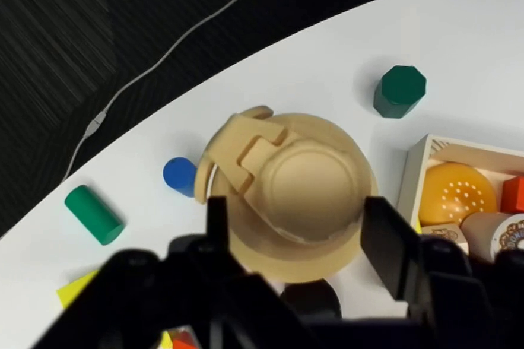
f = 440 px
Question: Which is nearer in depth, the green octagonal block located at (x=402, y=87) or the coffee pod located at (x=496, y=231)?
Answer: the coffee pod

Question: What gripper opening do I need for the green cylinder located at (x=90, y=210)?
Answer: 2.7 cm

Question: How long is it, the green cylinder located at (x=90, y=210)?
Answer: 6.2 cm

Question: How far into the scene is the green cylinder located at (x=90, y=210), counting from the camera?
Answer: 41.5 cm

